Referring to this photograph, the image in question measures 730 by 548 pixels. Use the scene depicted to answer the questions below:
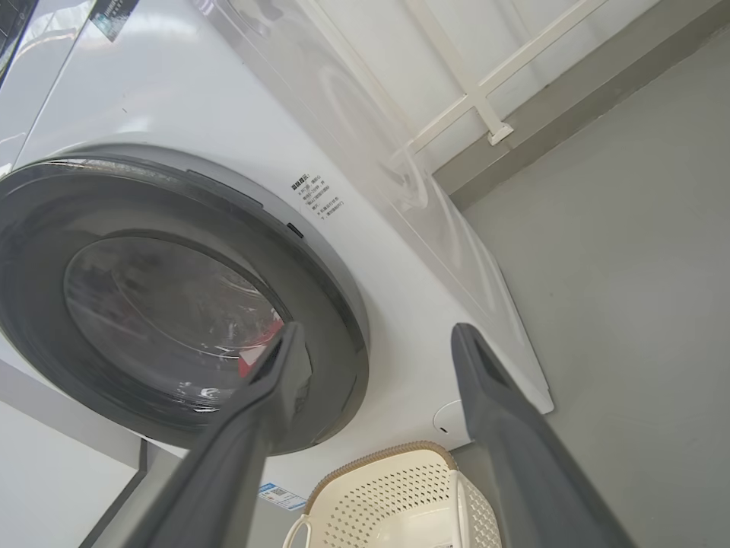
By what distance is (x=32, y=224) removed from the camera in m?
0.360

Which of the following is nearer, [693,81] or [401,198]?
[401,198]

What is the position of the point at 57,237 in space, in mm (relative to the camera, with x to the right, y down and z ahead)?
(-323, -38, 378)

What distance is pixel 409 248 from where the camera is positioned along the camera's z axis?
377mm

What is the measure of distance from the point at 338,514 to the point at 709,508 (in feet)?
1.549

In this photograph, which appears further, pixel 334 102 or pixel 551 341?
pixel 551 341

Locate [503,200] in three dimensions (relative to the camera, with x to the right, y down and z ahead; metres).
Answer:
(0.368, -0.197, 0.993)

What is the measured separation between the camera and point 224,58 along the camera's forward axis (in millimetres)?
287

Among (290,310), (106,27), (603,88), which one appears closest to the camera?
(106,27)

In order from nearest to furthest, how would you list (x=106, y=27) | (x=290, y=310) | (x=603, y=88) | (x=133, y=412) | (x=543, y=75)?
1. (x=106, y=27)
2. (x=290, y=310)
3. (x=133, y=412)
4. (x=603, y=88)
5. (x=543, y=75)

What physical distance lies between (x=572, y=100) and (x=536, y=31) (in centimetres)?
22.1

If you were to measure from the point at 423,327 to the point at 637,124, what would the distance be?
2.494 ft

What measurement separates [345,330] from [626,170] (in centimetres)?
71.3

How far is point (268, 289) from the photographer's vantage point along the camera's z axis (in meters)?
0.382

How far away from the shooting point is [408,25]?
0.969 m

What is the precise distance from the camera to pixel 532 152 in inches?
39.51

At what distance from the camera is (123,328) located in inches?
20.87

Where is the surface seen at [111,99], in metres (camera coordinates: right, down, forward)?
(-0.217, -0.149, 0.308)

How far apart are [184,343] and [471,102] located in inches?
36.67

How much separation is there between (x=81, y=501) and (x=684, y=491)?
201.5 cm

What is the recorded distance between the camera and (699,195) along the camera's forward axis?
1.924 ft

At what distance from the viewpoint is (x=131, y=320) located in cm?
54.3

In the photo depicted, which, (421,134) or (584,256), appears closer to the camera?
(584,256)
